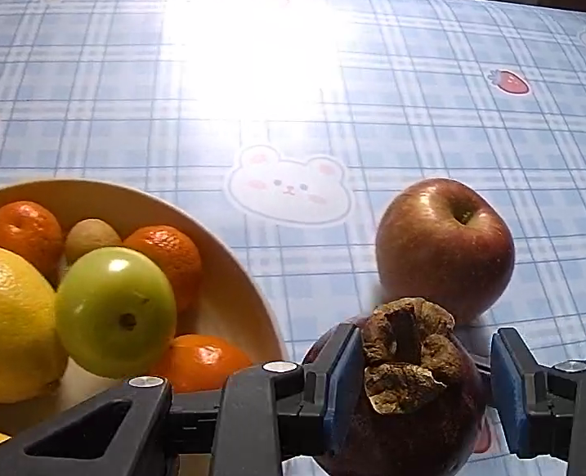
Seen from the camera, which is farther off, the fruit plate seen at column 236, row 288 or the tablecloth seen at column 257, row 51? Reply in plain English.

Comparing the fruit plate seen at column 236, row 288 with the tablecloth seen at column 257, row 51, the object at greater depth is the tablecloth.

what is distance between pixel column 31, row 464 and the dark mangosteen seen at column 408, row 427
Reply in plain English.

Measured in 3D, the distance from pixel column 31, row 464 to the dark mangosteen seen at column 408, row 427 is 9.8 centimetres.

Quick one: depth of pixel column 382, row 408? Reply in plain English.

From the viewpoint of this photo, pixel column 382, row 408 is 14.9 centimetres away.

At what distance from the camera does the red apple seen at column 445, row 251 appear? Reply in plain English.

The red apple seen at column 445, row 251 has a depth from the camera of 24.4 centimetres.

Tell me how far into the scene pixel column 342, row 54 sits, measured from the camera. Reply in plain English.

In camera coordinates, pixel column 342, row 54 has a depth of 38.8 centimetres.

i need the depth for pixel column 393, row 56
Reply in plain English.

The distance from the camera to pixel column 393, row 56 is 39.5 centimetres.

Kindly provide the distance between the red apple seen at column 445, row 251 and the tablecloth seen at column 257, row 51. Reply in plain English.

The vector from the red apple seen at column 445, row 251 to the tablecloth seen at column 257, row 51 has a length of 20.3 centimetres.

